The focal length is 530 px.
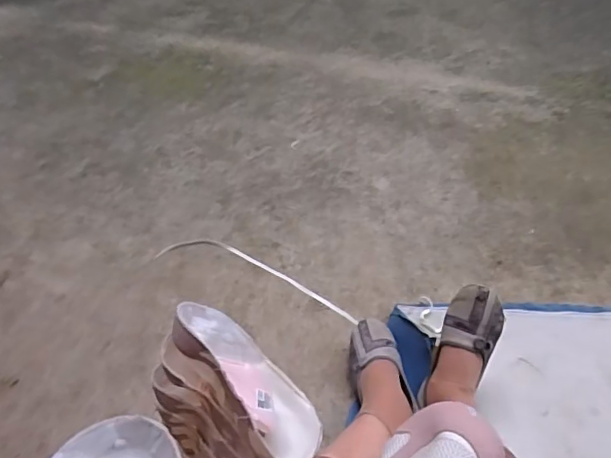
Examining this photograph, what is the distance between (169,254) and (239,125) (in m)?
0.460

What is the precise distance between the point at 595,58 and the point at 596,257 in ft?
3.368

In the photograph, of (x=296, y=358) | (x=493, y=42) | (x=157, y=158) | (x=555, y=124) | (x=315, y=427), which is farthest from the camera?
(x=493, y=42)

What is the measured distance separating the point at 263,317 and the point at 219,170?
0.437 m

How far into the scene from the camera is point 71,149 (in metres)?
1.311

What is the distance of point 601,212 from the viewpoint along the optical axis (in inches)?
46.40

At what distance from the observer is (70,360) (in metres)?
0.902

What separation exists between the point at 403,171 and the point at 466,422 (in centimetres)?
89.7

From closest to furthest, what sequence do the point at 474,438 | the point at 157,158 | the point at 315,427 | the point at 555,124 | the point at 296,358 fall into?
the point at 474,438 < the point at 315,427 < the point at 296,358 < the point at 157,158 < the point at 555,124

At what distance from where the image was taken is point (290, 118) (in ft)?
4.655

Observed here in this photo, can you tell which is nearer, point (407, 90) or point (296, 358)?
point (296, 358)

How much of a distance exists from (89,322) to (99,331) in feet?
0.093

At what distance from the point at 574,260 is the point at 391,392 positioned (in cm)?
55.2

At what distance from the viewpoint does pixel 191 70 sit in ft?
5.189

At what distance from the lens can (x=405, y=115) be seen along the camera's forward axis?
143.2 cm

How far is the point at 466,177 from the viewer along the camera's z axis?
127.4 cm

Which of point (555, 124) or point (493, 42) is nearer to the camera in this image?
point (555, 124)

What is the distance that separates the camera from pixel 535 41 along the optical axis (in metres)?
1.862

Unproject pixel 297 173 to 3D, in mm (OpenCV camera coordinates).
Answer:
(-19, -132, 1274)

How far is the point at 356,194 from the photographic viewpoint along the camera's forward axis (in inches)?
47.82

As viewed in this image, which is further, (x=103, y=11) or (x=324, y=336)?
(x=103, y=11)

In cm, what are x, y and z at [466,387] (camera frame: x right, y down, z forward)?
(23.0, 22.7, 74.4)

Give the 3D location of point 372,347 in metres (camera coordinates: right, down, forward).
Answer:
(0.108, 0.190, 0.841)
